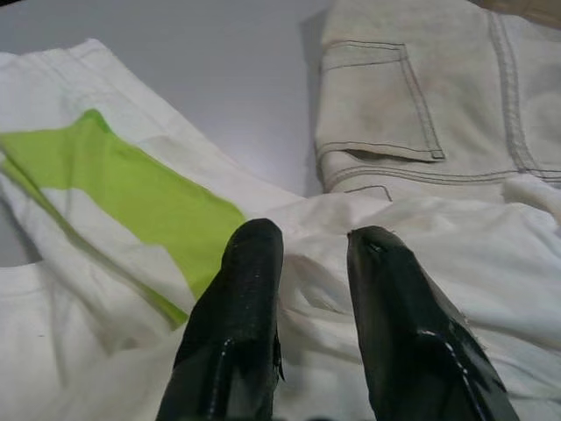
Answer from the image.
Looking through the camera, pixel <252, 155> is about 27.1 cm away.
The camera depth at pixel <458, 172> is 24.3 cm.
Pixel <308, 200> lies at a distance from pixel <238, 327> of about 17.9 cm.
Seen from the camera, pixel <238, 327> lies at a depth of 6.0 cm.
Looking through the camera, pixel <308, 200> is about 23.5 cm away.
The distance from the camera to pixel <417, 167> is 24.9 cm.
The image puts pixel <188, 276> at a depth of 18.3 cm.
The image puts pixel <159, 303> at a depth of 17.3 cm.
